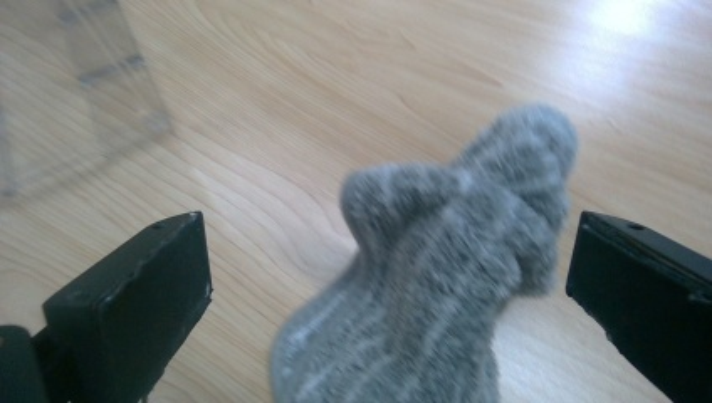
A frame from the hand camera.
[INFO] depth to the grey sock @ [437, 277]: 124 millimetres
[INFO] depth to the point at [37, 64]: 275 millimetres
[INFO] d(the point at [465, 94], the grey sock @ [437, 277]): 178 millimetres
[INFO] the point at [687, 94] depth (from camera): 261 millimetres
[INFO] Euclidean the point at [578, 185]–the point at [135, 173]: 279 millimetres
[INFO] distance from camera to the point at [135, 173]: 230 millimetres
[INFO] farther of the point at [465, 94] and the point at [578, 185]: the point at [465, 94]
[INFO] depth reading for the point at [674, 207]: 220 millimetres
